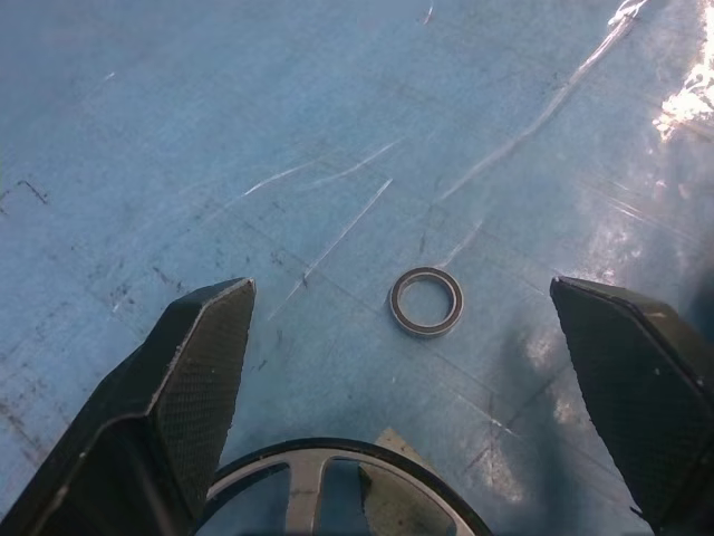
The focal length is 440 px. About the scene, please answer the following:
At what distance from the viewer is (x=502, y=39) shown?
171mm

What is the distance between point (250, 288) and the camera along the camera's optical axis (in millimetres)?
103

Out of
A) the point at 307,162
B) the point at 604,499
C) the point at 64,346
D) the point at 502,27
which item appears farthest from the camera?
the point at 502,27

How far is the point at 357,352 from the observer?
12.0cm

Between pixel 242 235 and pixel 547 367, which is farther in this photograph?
pixel 242 235

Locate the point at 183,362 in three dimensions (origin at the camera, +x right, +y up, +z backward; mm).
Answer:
(-27, -14, -68)

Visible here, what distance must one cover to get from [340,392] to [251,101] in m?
0.11

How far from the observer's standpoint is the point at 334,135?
0.15m

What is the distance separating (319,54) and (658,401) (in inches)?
6.40

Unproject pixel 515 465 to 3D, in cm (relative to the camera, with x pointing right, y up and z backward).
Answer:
(3.8, -4.7, -10.5)

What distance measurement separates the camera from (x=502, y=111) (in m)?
0.15

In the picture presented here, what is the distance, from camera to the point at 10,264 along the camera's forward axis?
5.52 inches

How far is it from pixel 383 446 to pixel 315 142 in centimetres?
10.1

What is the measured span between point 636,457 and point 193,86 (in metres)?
0.18

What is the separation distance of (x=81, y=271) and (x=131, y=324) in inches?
1.06

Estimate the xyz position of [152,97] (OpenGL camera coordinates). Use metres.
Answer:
(-0.080, 0.067, -0.169)

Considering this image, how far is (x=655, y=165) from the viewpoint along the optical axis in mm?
141

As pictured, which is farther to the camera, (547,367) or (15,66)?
(15,66)

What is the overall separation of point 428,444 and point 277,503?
3.8 centimetres

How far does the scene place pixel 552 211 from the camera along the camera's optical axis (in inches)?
5.35

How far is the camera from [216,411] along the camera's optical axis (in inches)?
3.19

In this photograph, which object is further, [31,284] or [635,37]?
[635,37]

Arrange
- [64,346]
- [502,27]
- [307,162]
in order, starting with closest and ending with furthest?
[64,346], [307,162], [502,27]
